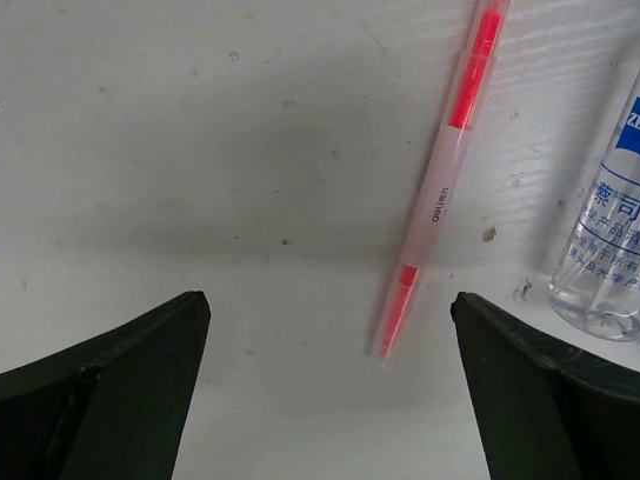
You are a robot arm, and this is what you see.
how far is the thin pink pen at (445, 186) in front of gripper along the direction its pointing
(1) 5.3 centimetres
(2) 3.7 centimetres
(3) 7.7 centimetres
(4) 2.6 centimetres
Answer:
(4) 2.6 centimetres
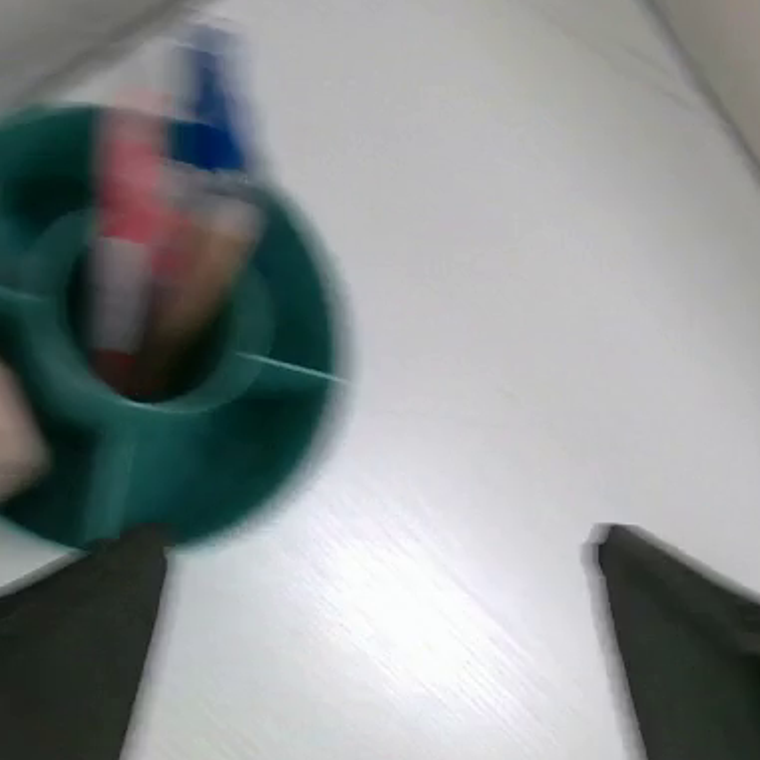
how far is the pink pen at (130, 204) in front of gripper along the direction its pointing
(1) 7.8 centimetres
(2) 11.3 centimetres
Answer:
(2) 11.3 centimetres
